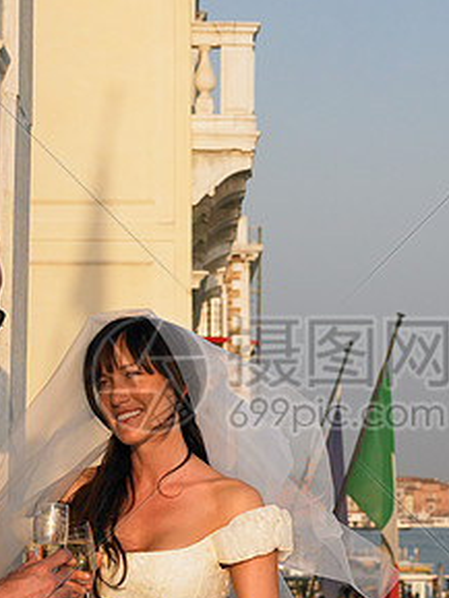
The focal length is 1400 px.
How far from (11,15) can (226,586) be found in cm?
225

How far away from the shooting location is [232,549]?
133 inches

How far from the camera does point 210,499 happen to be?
140 inches

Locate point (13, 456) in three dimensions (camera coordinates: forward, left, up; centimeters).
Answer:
(385, 58, -43)

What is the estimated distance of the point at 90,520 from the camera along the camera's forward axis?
3691 mm

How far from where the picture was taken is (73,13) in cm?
1059

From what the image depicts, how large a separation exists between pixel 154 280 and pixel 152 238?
0.36 m

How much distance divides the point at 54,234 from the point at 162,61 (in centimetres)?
161

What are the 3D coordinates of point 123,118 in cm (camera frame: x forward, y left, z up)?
(1056, 76, 134)

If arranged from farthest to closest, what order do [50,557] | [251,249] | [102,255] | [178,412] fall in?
[251,249], [102,255], [178,412], [50,557]

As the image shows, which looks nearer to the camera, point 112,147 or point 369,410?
point 112,147

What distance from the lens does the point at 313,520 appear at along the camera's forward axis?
12.7 ft

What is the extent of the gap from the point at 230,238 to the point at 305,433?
13.5 m

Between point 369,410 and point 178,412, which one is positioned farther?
point 369,410

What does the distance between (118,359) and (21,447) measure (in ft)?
1.45

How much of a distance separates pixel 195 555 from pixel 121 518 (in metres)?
0.28

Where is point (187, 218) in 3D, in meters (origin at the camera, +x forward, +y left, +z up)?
(10.94, 0.29, 0.63)

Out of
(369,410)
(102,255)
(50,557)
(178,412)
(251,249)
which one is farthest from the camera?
(251,249)

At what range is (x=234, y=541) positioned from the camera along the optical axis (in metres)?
3.38

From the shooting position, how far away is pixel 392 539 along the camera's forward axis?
22075mm

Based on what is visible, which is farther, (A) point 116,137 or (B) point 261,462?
(A) point 116,137

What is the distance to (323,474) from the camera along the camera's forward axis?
13.2 feet

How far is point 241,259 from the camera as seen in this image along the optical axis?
141ft
